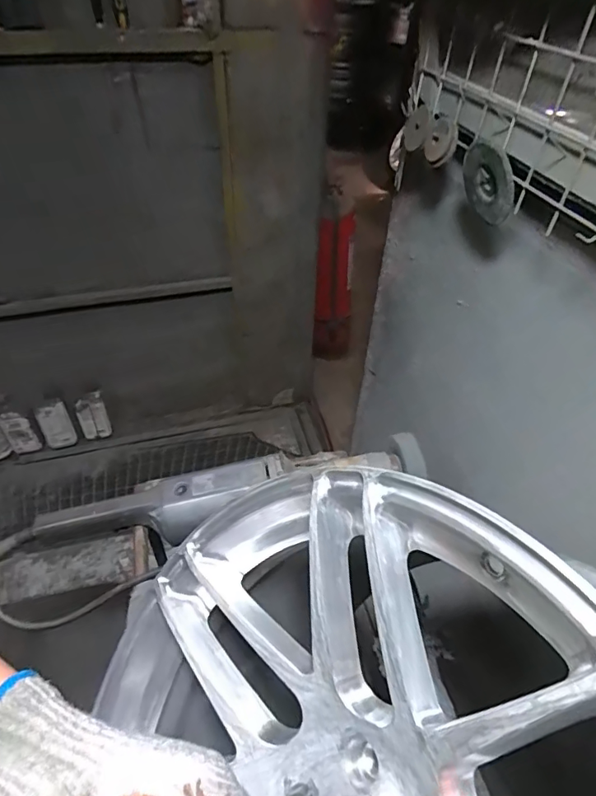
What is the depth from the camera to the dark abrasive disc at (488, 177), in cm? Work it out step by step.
Edges: (482, 138), (495, 225)
Real size across the view ≈ 9.9 cm
Size in the image = √((495 − 482)² + (225 − 138)²) = 88 px
Focal length ≈ 470 px
Depth = focal length × real size / size in the image = 470 × 9.9 / 88 = 52.9 cm
